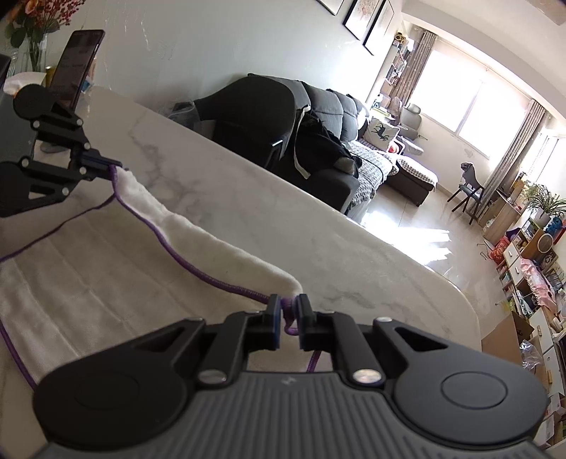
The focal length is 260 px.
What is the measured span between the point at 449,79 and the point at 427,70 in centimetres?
41.6

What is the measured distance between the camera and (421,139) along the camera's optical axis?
4035 mm

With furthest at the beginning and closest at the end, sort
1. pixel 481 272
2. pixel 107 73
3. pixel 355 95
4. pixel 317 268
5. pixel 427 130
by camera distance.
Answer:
pixel 427 130, pixel 355 95, pixel 481 272, pixel 107 73, pixel 317 268

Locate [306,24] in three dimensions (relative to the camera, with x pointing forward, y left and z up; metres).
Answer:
(1.300, -0.092, 1.381)

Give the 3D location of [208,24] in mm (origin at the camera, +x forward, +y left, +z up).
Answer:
(814, 358, 912)

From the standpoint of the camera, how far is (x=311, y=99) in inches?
67.27

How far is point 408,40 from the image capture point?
297.0 cm

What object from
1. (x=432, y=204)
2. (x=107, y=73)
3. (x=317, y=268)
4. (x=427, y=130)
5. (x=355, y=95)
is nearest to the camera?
(x=317, y=268)

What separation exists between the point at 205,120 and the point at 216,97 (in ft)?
0.426

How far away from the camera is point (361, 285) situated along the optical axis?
308mm

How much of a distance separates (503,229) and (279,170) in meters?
3.766

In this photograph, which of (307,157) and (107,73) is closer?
(107,73)

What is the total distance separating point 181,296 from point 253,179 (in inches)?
10.15

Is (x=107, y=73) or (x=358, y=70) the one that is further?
(x=358, y=70)

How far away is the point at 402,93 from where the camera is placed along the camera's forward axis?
3765 mm

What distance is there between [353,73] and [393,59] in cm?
119.7

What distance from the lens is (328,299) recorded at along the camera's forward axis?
0.893 feet

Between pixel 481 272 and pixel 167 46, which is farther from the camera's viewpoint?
pixel 481 272

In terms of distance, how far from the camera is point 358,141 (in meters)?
2.876

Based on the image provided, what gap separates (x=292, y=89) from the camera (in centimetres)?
143.2

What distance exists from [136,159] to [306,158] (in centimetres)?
89.6

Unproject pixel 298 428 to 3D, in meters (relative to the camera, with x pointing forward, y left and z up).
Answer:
(0.041, -0.001, -0.037)

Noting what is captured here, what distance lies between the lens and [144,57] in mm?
702
